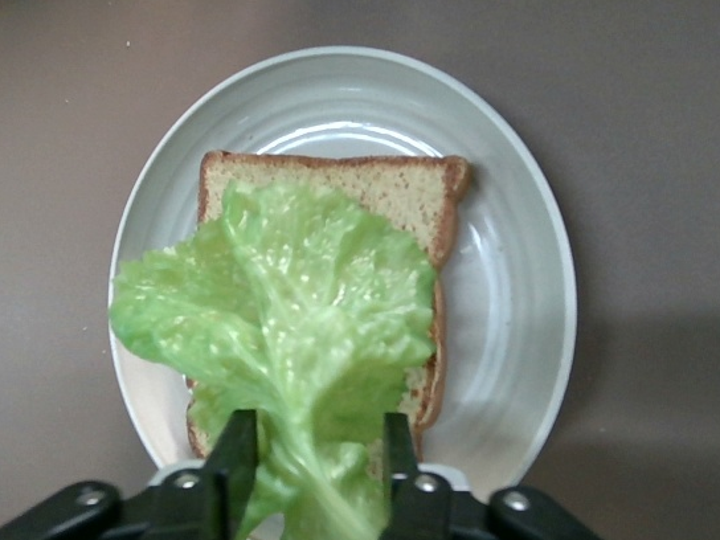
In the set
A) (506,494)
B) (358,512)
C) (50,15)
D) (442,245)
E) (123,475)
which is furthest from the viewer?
(50,15)

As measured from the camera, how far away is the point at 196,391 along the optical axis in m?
0.164

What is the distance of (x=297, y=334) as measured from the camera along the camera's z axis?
0.474 ft

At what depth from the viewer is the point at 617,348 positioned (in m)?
0.179

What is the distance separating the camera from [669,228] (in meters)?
0.175

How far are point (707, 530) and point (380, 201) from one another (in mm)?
153

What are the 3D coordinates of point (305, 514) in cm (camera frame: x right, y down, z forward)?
(-1.5, 6.5, 13.9)

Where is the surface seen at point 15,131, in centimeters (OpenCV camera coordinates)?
(-20.8, -8.3, 30.2)

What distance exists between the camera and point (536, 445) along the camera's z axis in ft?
0.553

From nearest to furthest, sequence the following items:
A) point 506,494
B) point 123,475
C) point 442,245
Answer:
1. point 506,494
2. point 442,245
3. point 123,475

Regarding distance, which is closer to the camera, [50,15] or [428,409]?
[428,409]

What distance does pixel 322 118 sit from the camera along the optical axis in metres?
0.211

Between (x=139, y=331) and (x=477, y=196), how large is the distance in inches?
4.84

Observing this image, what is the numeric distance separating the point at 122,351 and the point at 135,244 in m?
0.048

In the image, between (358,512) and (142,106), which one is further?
(142,106)

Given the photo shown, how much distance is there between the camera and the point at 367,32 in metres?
0.218

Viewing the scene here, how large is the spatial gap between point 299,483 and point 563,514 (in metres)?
0.067

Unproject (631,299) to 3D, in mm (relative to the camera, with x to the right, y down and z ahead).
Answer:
(94, 10, 178)

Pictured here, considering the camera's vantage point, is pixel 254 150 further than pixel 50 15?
No

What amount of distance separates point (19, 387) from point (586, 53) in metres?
0.333

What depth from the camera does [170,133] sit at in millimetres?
221

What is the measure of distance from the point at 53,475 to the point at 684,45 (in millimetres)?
354

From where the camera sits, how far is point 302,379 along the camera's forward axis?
140mm
